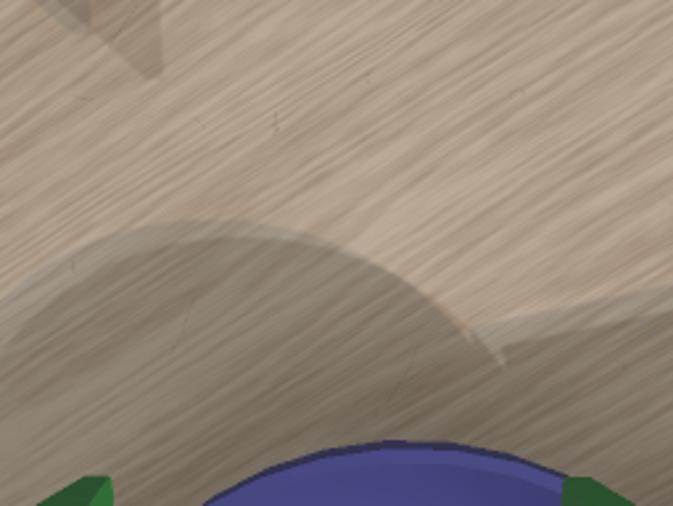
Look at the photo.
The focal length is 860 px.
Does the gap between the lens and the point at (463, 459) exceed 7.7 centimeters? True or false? true
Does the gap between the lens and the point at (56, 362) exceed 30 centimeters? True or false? false
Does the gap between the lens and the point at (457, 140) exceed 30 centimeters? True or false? false
